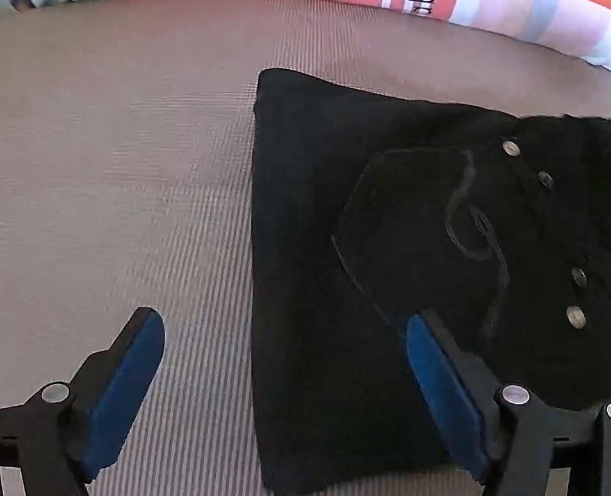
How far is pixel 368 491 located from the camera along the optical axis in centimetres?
15.7

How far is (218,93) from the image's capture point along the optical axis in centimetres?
27.2

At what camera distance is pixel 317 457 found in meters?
0.152

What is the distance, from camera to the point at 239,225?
220 millimetres

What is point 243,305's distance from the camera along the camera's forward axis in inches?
7.77

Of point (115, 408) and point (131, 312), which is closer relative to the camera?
point (115, 408)

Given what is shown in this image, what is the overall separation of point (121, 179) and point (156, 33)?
0.585 ft

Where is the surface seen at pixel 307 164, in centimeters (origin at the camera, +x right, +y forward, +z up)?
(0.1, 20.4, 4.4)

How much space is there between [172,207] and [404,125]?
0.146 m

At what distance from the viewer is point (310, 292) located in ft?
0.591

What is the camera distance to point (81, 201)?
21.8 centimetres

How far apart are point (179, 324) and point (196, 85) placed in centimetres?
18.6

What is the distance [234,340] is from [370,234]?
0.278 ft

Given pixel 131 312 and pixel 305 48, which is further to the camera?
pixel 305 48

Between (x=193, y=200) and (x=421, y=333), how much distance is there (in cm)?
16.5

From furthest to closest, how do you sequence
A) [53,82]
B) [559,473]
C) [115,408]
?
[53,82], [559,473], [115,408]

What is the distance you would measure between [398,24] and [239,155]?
0.785ft

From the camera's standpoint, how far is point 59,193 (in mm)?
219

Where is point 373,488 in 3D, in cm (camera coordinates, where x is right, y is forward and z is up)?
(3.2, 15.7, -11.3)

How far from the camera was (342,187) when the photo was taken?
204 millimetres

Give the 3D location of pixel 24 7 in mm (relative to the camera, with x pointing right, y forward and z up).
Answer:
(-373, 349, 309)

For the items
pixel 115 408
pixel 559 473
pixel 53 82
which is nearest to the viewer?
pixel 115 408

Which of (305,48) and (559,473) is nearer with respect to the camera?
(559,473)
